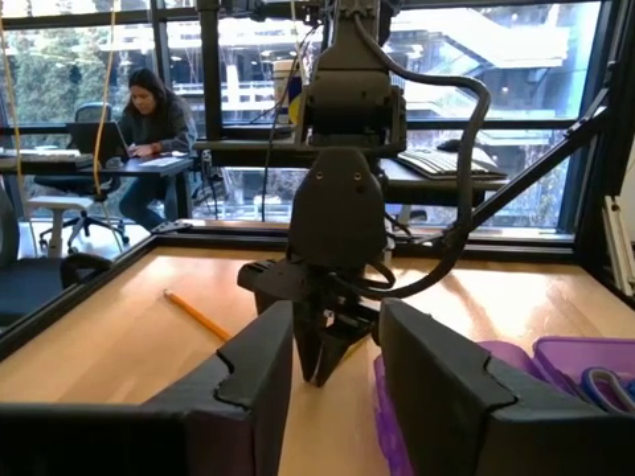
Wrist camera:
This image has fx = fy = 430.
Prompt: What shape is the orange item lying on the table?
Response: It is long, thin and straight, like a stick.

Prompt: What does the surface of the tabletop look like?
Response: It is a smooth, light wood-coloured surface with some shine from the windows.

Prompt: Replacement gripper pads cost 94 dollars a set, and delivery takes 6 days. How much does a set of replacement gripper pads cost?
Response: 94 dollars

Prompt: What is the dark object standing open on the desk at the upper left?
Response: It is a laptop.

Prompt: I wonder if the spot at (156, 195) is further away from the camera than the spot at (177, 78). Answer yes or no.
Response: no

